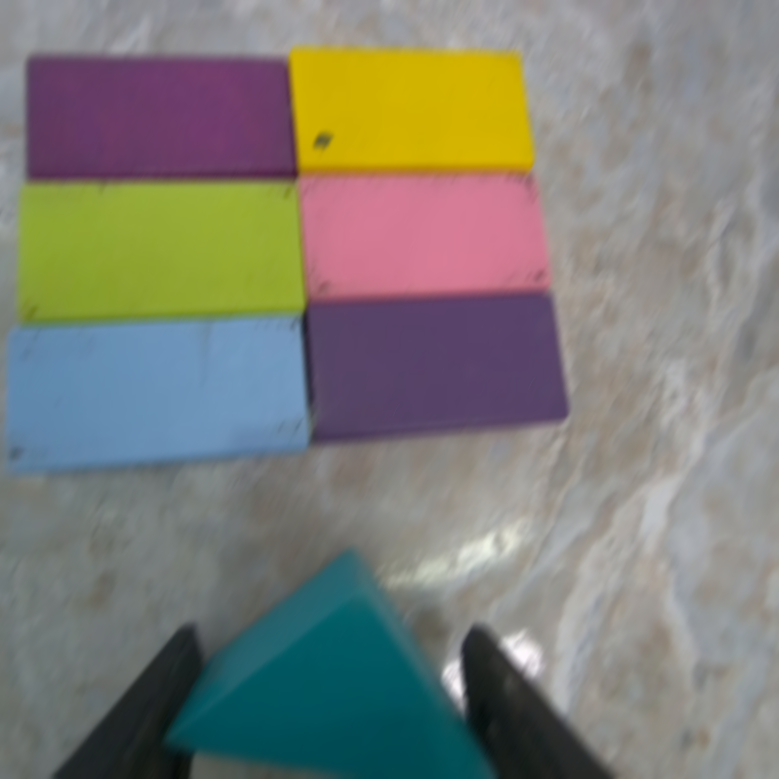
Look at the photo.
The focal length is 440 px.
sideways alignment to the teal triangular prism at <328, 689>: Left: 0.1 cm.
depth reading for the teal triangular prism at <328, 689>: 7.1 cm.
